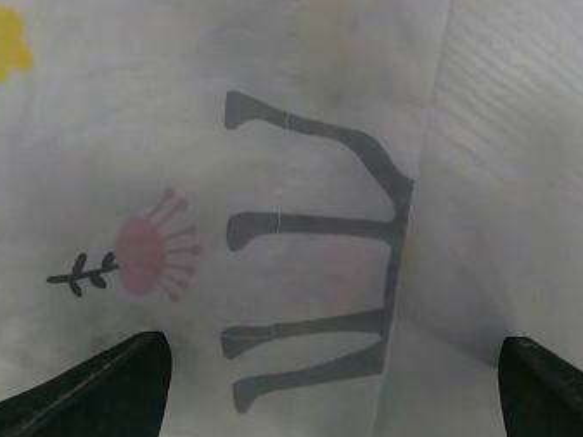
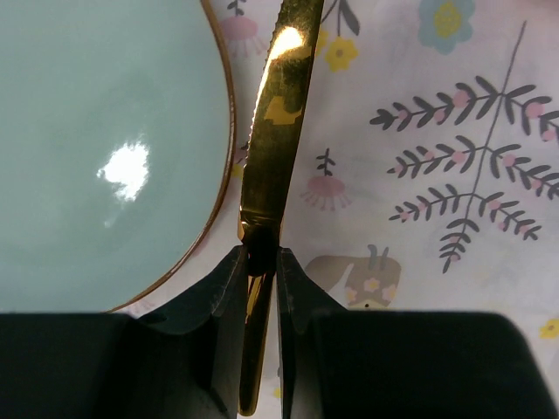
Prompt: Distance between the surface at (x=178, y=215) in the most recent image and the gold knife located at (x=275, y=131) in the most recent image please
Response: 0.065 metres.

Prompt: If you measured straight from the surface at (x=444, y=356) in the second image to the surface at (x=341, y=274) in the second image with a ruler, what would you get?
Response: 0.150 metres.

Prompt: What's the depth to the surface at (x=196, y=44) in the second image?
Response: 0.137 metres.

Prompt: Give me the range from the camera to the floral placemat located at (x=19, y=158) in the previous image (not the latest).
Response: 0.149 metres.

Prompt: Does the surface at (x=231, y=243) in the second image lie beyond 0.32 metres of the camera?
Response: No.

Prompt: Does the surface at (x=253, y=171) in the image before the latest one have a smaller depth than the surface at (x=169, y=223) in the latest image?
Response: Yes.

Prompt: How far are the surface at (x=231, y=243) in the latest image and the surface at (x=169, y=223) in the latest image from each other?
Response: 0.032 metres.

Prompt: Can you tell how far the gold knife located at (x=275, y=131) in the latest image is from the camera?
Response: 0.130 metres.

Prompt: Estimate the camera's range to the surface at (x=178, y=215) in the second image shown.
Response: 0.163 metres.

